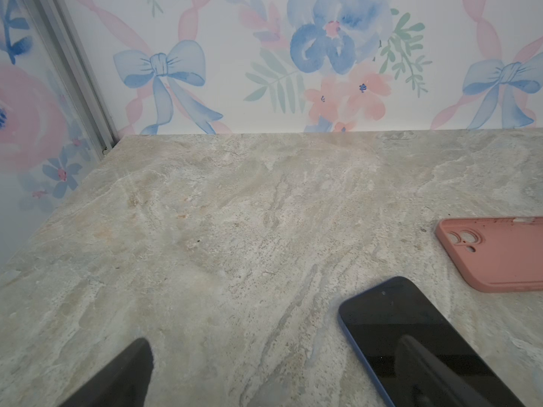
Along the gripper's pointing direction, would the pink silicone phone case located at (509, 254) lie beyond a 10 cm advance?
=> yep
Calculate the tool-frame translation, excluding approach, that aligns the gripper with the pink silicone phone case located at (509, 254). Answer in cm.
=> right by 22.7; down by 5.8
